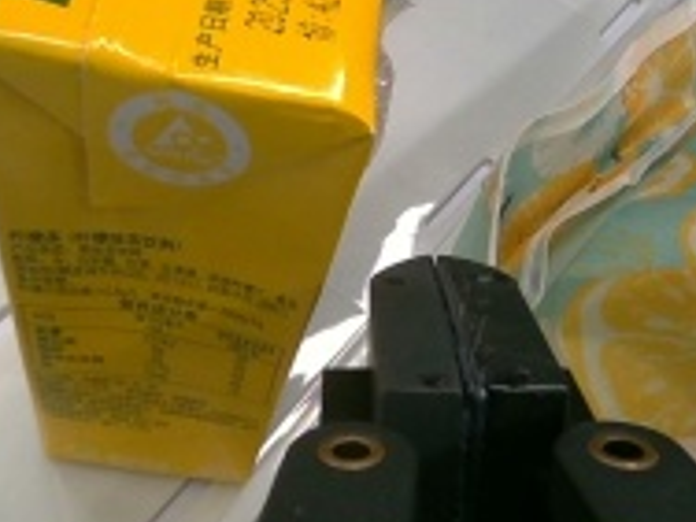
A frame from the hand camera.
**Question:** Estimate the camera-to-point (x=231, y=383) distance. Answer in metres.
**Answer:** 0.127 m

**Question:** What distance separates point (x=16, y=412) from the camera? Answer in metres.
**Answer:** 0.163 m

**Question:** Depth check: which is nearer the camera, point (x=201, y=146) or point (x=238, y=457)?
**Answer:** Point (x=201, y=146)

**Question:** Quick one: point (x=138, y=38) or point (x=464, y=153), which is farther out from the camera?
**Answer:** Point (x=464, y=153)

